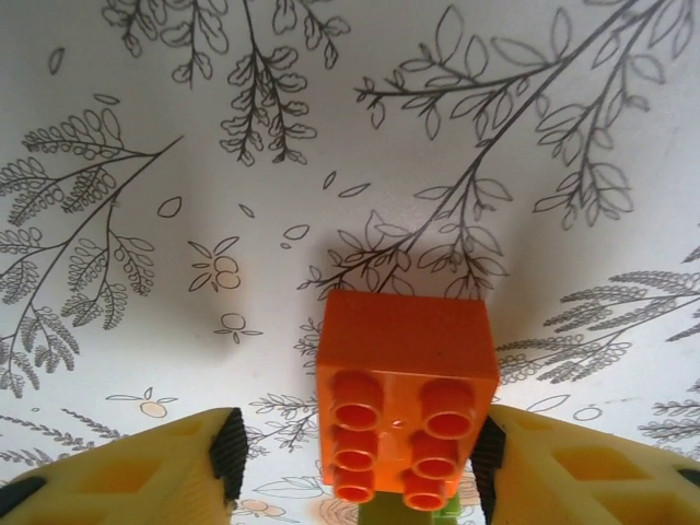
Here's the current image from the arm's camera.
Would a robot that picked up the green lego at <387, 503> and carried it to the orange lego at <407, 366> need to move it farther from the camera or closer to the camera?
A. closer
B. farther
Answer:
A. closer
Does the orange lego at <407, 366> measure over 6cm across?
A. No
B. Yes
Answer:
A. No
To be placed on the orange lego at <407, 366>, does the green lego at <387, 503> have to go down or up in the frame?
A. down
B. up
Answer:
B. up
